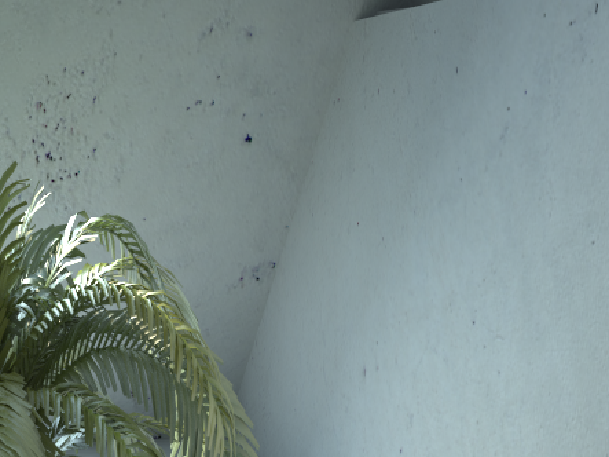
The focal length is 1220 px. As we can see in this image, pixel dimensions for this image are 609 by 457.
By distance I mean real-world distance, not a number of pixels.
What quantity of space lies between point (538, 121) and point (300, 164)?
105 centimetres

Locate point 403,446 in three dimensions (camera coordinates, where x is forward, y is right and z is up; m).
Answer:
(2.82, 0.23, -0.50)

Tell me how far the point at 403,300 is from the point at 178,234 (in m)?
0.76

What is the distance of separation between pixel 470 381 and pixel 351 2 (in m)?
0.99

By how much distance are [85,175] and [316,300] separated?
697 mm

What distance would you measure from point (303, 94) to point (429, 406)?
885mm

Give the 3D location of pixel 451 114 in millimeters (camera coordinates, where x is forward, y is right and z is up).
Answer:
(2611, 302, 234)

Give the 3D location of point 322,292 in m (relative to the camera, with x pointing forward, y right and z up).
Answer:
(3.22, 0.05, -0.17)

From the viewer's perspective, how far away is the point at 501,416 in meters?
2.45

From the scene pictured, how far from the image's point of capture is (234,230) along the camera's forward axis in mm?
3355

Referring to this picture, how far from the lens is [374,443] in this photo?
9.69 ft

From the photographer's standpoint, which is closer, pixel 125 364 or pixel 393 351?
pixel 125 364

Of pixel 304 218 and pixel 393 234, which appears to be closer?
pixel 393 234

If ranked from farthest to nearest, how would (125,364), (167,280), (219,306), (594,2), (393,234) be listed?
(219,306) > (393,234) > (167,280) > (594,2) > (125,364)

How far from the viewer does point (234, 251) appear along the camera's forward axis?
11.2 ft

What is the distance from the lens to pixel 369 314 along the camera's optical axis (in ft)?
9.75

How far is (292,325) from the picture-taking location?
341cm

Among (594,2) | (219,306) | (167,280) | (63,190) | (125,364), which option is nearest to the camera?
(125,364)

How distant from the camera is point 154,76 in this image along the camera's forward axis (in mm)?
2937

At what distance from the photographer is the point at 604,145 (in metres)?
2.15

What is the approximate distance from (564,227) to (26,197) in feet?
4.63

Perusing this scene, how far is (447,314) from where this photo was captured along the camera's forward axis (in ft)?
8.64
